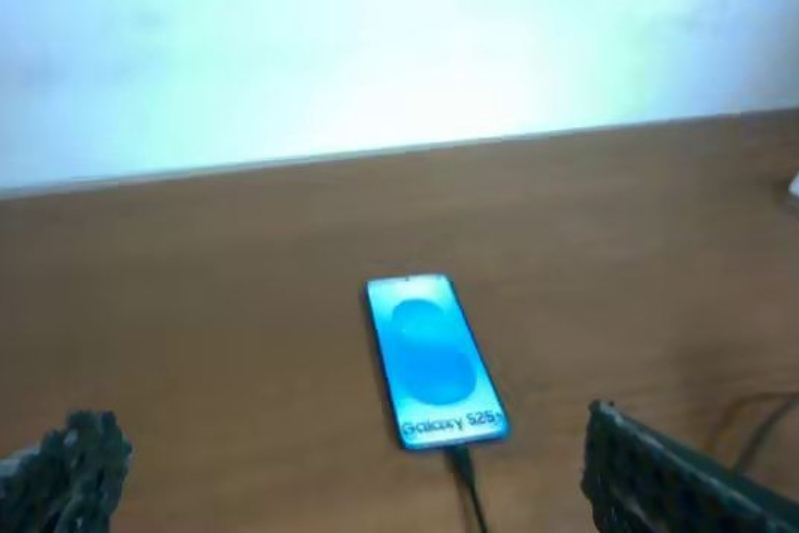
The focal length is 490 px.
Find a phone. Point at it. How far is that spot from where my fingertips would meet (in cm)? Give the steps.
Where the fingertips would meet: at (353, 436), depth ~ 9.5 cm
Phone: at (449, 407), depth ~ 33.9 cm
Forward = object depth - fingertip depth = 33.9 - 9.5 = 24.4 cm
Right of the fingertips ~ 6.4 cm
Down from the fingertips ~ 6.7 cm
Distance = sqrt(forward**2 + right**2 + down**2) = sqrt(24.4**2 + 6.4**2 + 6.7**2) = 26.1 cm
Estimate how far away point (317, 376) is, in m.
0.37
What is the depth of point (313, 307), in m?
0.42
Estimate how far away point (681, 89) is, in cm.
67.0
